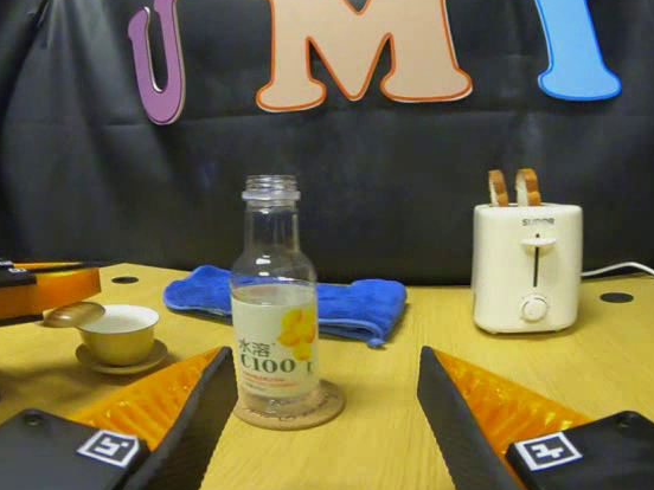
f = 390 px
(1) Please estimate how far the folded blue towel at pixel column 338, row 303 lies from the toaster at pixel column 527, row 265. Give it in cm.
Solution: 24.2
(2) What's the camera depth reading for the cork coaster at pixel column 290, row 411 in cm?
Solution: 27.7
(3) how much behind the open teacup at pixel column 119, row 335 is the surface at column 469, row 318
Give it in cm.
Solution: 17.7
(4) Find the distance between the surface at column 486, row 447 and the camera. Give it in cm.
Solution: 8.0
